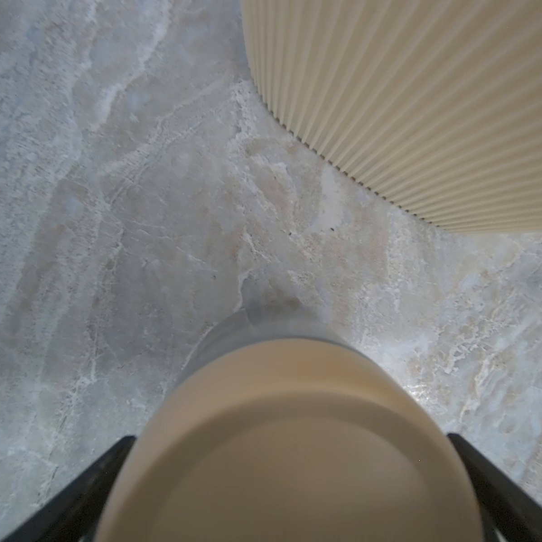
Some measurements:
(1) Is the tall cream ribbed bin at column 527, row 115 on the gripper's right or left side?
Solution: right
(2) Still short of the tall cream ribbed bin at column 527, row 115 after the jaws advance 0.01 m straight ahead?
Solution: yep
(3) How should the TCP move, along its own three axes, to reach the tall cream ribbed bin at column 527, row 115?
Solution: right: 0.059 m, up: 0.087 m, forward: 0.022 m
